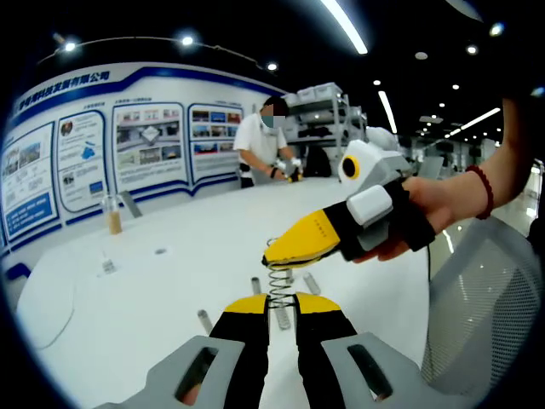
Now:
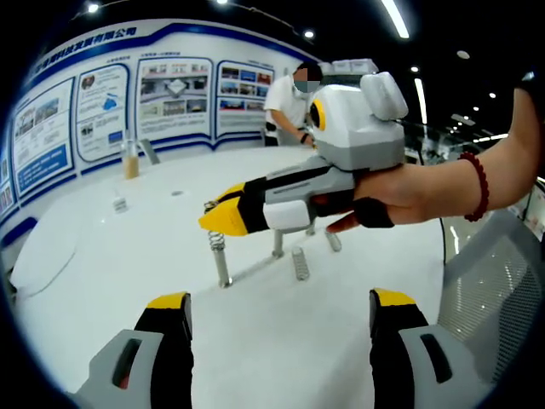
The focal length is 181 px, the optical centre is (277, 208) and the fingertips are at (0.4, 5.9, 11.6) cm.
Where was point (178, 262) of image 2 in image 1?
[172, 322]
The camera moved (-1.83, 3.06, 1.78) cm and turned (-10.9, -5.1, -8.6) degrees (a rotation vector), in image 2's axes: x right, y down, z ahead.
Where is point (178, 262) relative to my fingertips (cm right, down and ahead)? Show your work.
In image 1: (172, 322)
Lens distortion: too large to triangulate
Depth ≈ 22.4 cm
Right of the camera ≈ -14.2 cm
Down from the camera ≈ 7.6 cm
Offset = (right, down, depth) − fingertips = (-14.2, 7.6, 22.4) − (0.4, 5.9, 11.6) = (-14.6, 1.7, 10.8) cm
Between the fingers? no
